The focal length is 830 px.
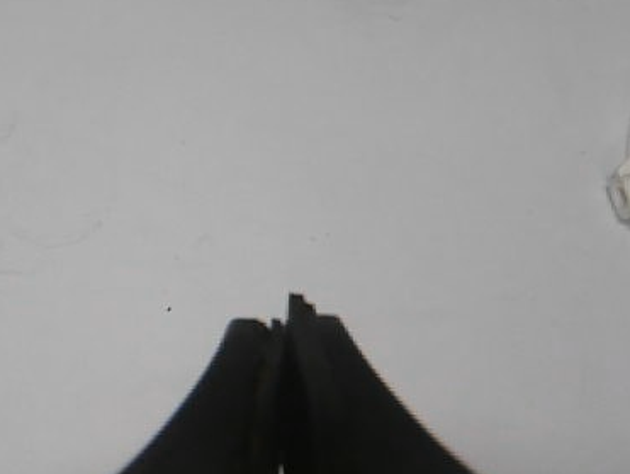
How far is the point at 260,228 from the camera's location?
349mm

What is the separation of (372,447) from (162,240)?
26.9 centimetres

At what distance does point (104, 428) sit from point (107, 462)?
0.01 m

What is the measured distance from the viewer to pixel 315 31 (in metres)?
0.38

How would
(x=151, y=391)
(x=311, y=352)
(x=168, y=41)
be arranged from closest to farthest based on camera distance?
(x=311, y=352) → (x=151, y=391) → (x=168, y=41)

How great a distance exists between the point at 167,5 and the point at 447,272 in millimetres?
175

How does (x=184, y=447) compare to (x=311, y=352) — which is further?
(x=311, y=352)

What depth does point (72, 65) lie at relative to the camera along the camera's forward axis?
14.36 inches

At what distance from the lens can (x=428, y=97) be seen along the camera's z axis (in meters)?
0.37

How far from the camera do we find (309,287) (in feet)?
1.12

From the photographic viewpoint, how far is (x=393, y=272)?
0.35m

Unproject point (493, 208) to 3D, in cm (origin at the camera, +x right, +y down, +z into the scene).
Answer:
(7.6, -1.2, 35.7)

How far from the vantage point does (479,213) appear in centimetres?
35.6

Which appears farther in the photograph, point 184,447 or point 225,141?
point 225,141

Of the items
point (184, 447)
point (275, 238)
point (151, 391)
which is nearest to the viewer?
point (184, 447)

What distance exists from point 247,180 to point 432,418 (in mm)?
122

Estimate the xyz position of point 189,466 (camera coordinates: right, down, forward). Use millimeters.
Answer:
(-12, 22, 81)

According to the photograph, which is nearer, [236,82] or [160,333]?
[160,333]

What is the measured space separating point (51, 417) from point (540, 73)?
254 mm

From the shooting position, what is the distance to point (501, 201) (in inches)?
14.10

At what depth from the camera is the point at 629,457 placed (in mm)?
331

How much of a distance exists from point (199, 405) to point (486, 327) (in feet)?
0.85

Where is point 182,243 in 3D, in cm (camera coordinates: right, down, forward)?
(-5.5, 0.3, 34.5)
